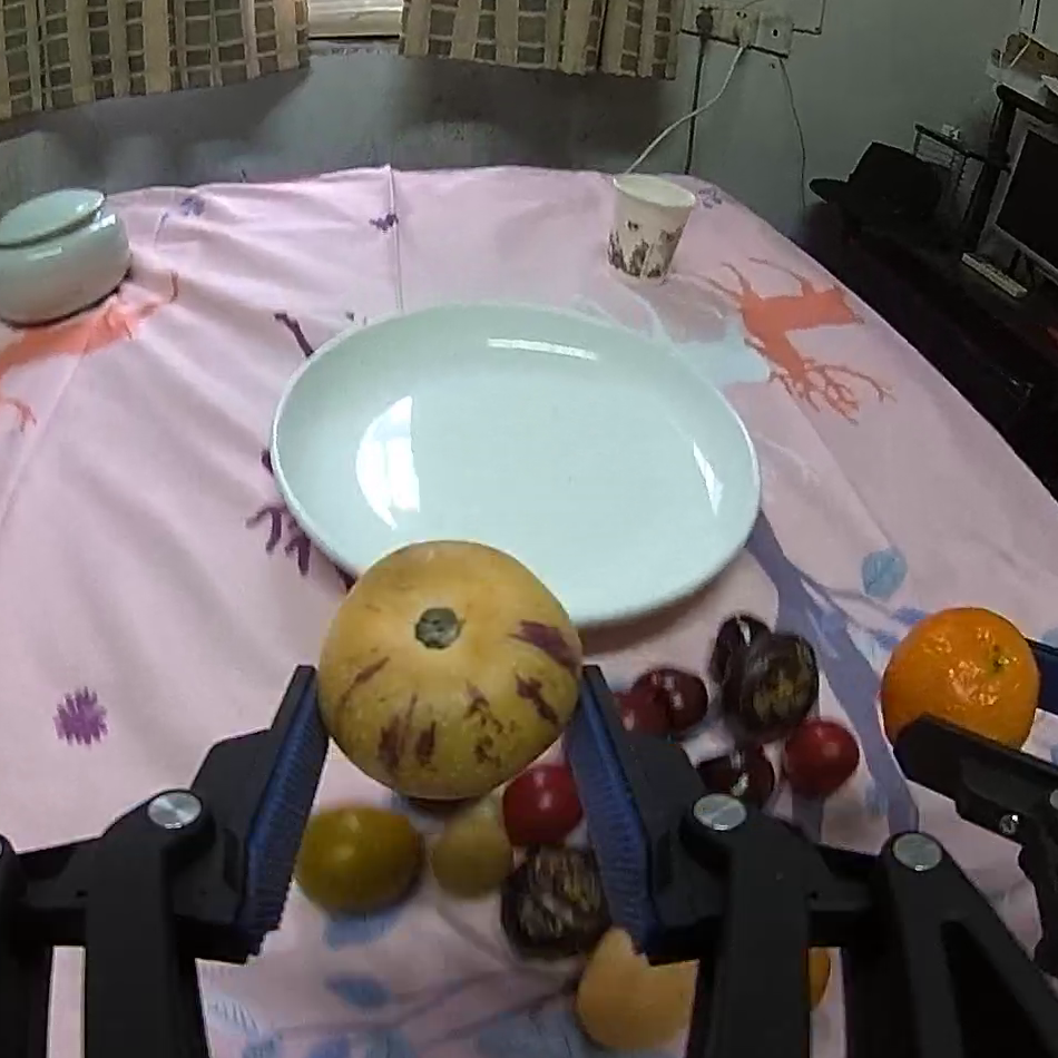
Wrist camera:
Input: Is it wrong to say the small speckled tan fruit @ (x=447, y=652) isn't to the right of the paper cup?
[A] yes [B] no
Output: B
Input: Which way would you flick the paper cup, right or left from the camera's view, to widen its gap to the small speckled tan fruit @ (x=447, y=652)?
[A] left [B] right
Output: B
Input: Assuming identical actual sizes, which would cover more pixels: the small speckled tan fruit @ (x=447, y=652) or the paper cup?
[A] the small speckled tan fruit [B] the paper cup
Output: A
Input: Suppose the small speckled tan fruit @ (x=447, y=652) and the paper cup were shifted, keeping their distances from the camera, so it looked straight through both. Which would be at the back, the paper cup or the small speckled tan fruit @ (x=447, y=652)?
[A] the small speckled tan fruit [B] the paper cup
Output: B
